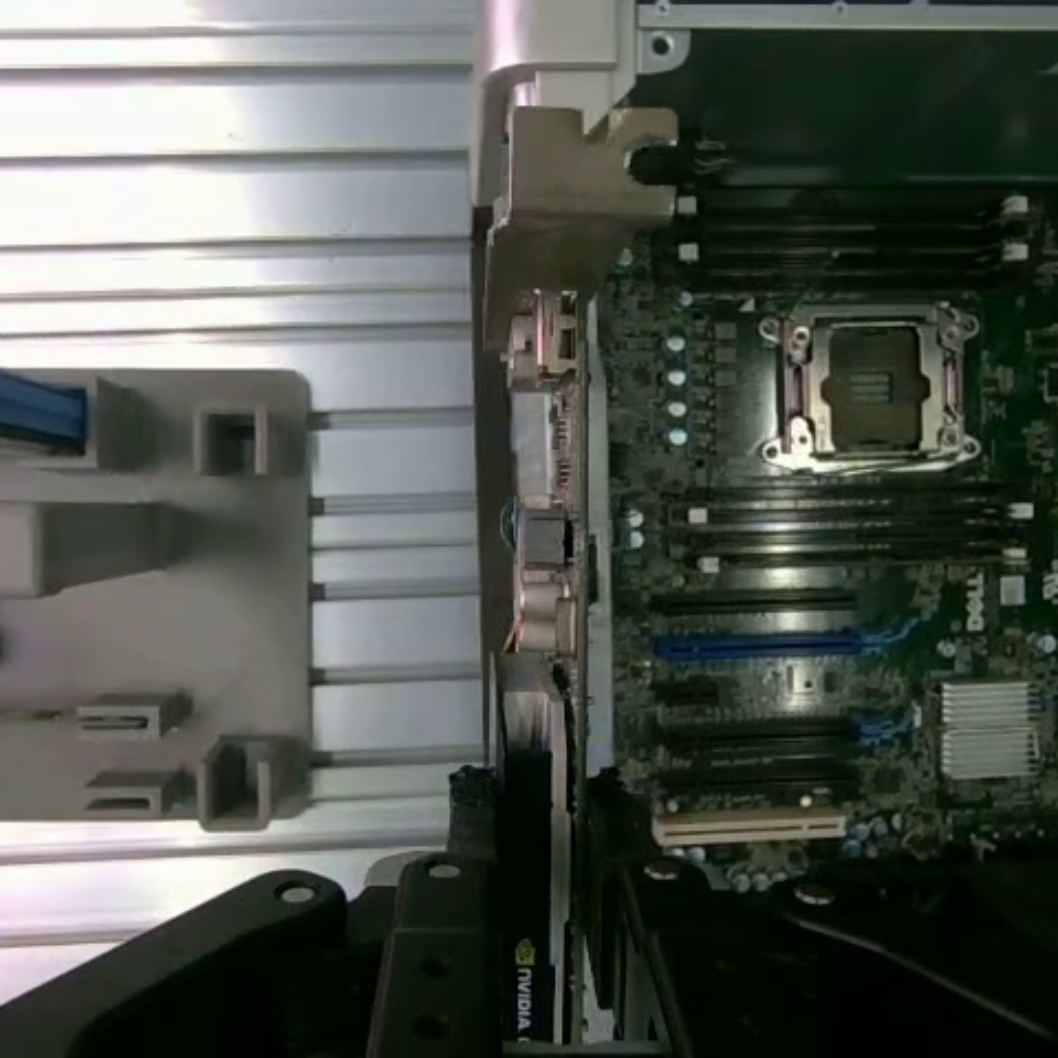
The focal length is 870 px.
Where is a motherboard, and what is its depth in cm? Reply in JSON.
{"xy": [889, 402], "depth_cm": 39.3}
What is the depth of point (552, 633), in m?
0.154
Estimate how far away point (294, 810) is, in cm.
40.7
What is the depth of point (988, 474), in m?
0.399
